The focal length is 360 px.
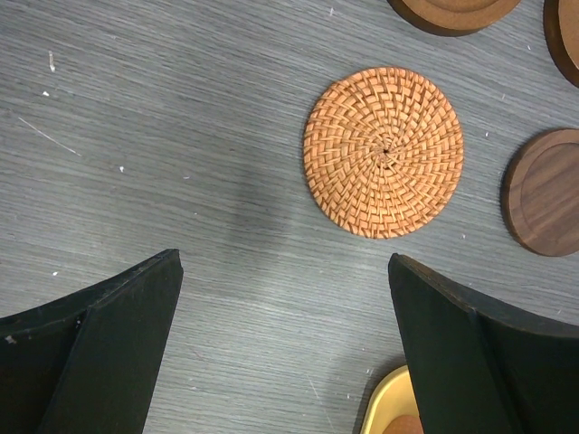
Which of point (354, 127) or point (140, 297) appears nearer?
point (140, 297)

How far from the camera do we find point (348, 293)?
9.27 inches

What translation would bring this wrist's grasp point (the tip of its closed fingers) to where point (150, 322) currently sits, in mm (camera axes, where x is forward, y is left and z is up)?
(-34, 43, -17)

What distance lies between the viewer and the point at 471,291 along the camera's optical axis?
0.330 feet

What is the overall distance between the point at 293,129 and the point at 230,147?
4.0 centimetres

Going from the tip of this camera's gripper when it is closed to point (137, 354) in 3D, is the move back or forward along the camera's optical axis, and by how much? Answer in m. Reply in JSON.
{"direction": "back", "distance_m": 0.044}

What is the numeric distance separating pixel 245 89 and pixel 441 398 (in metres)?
0.182

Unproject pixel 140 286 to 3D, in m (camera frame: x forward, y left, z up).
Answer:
(0.107, 0.045, -0.021)

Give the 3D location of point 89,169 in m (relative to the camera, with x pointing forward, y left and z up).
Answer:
(0.201, 0.115, 0.028)

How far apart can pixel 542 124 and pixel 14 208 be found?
1.111 feet

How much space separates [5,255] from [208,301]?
0.385ft

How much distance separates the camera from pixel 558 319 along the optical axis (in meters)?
0.264

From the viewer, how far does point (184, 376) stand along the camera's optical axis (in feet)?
0.738

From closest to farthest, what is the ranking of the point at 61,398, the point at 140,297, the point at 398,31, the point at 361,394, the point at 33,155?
1. the point at 61,398
2. the point at 140,297
3. the point at 33,155
4. the point at 398,31
5. the point at 361,394

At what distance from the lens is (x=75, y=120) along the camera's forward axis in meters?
0.197

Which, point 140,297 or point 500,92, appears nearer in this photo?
point 140,297

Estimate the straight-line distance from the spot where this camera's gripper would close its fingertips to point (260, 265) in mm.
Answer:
77

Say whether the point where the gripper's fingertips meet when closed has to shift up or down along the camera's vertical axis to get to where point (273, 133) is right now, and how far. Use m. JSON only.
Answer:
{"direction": "up", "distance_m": 0.068}

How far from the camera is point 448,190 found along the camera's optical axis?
231mm

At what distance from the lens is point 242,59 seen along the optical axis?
8.16 inches

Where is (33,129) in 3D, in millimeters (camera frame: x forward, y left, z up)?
(195, 142, 49)

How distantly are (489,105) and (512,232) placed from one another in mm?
89

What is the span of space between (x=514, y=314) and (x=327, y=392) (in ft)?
0.616

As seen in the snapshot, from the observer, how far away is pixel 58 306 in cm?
8.5

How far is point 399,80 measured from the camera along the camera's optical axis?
0.714 feet

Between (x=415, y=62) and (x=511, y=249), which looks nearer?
(x=415, y=62)

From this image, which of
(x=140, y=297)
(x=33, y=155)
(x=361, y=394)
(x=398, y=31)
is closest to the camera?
(x=140, y=297)
